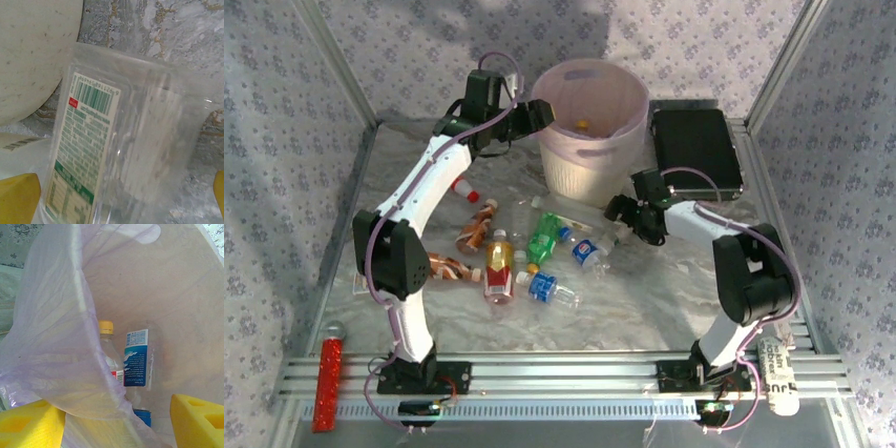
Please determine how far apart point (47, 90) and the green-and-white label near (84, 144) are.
8.6 cm
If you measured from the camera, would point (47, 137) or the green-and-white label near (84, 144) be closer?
the green-and-white label near (84, 144)
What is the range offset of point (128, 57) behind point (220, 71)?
2.4 cm
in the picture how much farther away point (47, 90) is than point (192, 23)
3.9 cm
